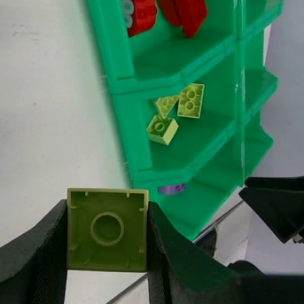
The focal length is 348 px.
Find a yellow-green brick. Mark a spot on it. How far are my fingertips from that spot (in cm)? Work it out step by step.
Where the fingertips would meet: pixel (109, 205), depth: about 14.9 cm
Yellow-green brick: pixel (107, 229), depth: about 13.5 cm
Forward = object depth - fingertip depth = 13.5 - 14.9 = -1.4 cm
Right of the fingertips: about 0.0 cm
Down from the fingertips: about 0.8 cm
Straight-line distance = sqrt(forward^2 + right^2 + down^2) = sqrt((-1.4)^2 + 0.0^2 + 0.8^2) = 1.6 cm
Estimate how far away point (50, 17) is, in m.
0.320
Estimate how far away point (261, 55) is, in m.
0.586
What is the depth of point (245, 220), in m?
0.865
